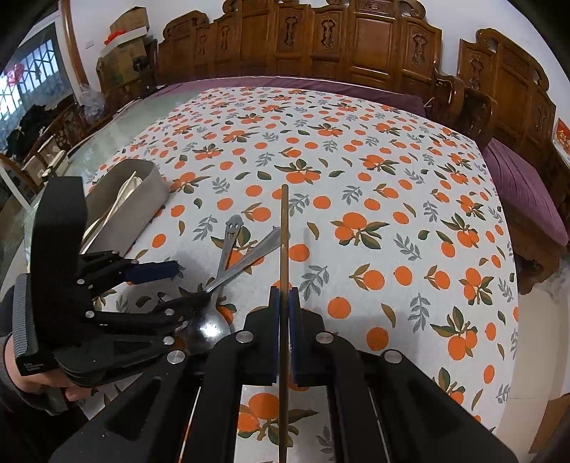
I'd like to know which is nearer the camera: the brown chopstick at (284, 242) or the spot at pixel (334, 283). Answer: The brown chopstick at (284, 242).
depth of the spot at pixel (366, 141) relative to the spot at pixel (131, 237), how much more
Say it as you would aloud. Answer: Four inches.
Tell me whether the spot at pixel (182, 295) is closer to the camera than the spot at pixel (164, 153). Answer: Yes.
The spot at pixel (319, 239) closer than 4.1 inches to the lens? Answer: No.
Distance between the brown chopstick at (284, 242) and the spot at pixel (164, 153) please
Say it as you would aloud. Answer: Fourteen inches.
